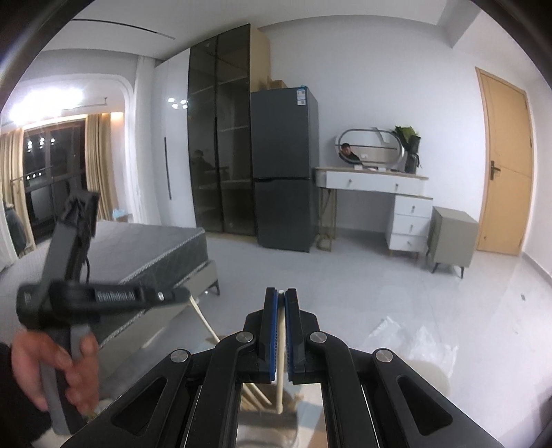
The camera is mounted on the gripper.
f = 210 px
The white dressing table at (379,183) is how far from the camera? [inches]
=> 58.4 in.
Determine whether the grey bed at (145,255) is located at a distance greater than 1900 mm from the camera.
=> No.
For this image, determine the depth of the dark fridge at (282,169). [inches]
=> 64.5 in.
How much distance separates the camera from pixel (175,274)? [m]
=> 0.958 m.
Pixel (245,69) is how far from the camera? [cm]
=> 148.9 cm.
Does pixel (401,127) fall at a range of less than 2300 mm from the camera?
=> Yes.
